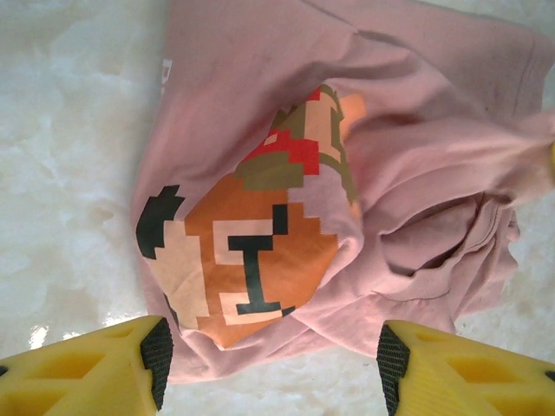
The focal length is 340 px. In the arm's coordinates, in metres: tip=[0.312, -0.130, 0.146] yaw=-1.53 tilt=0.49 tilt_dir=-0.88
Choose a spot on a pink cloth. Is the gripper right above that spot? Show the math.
Pink cloth: pixel (447, 139)
Where the gripper would land: (214, 262)
Error right in the image ≈ 0.139 m
Error up in the image ≈ 0.059 m
Image right, in the arm's axes = (cos(yaw), sin(yaw)) = (cos(-1.53), sin(-1.53)) = (0.041, -0.999)
Image up, in the arm's axes = (-sin(yaw), cos(yaw)) = (0.999, 0.041)
Move = error right × image right + error up × image up = 0.139 × (0.041, -0.999) + 0.059 × (0.999, 0.041) = (0.065, -0.136) m
Target = tip + move = (0.312, -0.130) + (0.065, -0.136) = (0.377, -0.266) m
Length of the move = √(0.065² + (-0.136)²) = 0.151 m
Lined up (within 0.02 m)? 0.151 ≥ 0.02, so no
